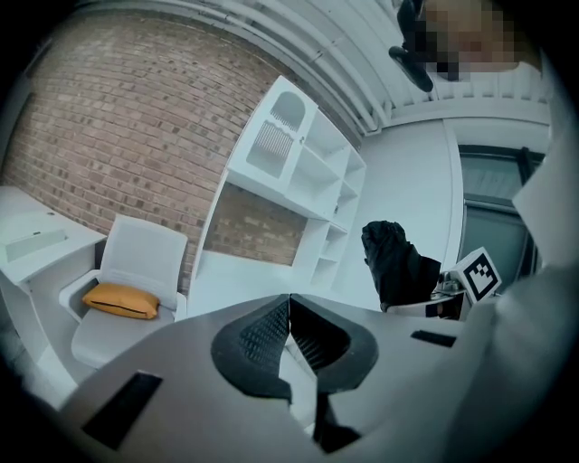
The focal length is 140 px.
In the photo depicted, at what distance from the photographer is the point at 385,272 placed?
202mm

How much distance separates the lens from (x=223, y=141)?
2.391 feet

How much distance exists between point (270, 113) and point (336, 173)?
1.867ft

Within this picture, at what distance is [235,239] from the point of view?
0.885 m

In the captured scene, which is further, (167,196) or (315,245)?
(315,245)

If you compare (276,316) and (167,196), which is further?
(167,196)

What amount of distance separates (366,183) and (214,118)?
154.8cm

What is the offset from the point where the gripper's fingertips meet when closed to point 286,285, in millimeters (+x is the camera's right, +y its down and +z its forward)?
(-22, 306, 749)

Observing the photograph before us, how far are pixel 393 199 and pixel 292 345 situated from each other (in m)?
1.431

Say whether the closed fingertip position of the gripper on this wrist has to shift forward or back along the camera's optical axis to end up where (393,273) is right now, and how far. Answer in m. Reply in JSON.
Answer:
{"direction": "forward", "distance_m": 0.085}

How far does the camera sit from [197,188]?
0.707 m

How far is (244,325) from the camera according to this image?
0.203 feet

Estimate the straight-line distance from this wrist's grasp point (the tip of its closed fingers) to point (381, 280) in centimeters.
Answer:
18.6

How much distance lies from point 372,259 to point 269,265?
0.828 meters

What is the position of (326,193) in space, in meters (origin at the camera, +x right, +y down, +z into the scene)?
(0.284, -0.276, 0.996)

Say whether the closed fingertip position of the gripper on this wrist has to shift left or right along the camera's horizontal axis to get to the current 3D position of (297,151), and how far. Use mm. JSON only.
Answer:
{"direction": "right", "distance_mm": 38}

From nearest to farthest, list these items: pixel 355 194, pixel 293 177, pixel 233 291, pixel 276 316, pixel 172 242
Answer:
1. pixel 276 316
2. pixel 233 291
3. pixel 172 242
4. pixel 293 177
5. pixel 355 194

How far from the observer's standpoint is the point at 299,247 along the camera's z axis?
1078 millimetres

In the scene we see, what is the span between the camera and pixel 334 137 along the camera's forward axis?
903 millimetres

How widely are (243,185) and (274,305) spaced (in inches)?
29.58

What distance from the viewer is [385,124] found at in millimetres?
1058

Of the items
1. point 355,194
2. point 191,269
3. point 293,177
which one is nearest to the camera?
point 191,269

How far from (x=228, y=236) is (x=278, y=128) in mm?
697

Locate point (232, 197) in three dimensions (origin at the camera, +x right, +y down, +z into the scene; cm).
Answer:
(-36.0, -21.0, 82.6)

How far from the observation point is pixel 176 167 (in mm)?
615

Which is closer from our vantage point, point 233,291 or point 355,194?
point 233,291

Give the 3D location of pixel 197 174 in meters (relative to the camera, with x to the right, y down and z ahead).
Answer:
(-0.536, -0.334, 0.690)
